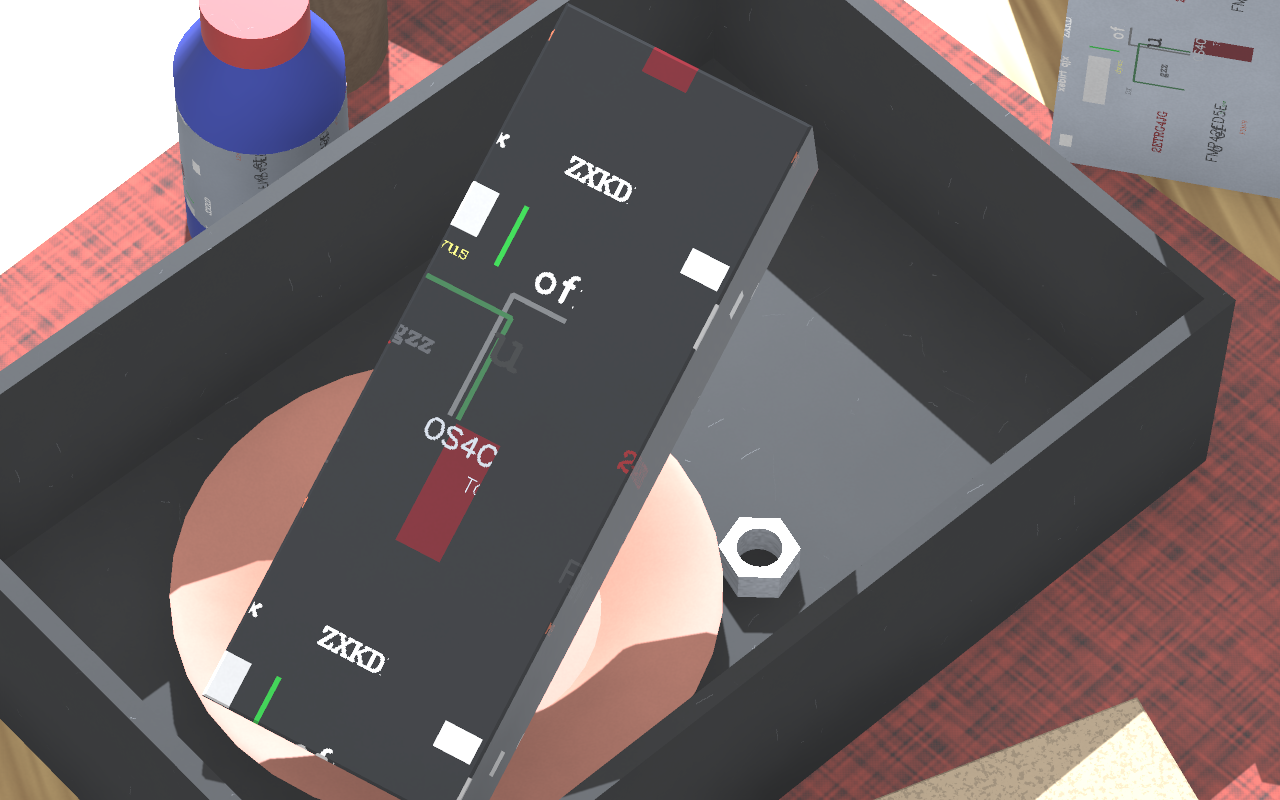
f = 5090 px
the surface at (175, 503) depth estimate	4.6 ft
line length the nut near (763, 539) to the surface at (1195, 698)	0.4 ft
the box near (518, 416) depth estimate	4.1 ft
the bottle near (253, 100) distance to camera	4.5 ft
straight-line distance the bottle near (253, 100) to the box near (518, 416)	0.5 ft
sensor-to-surface at (841, 241) distance	4.7 ft
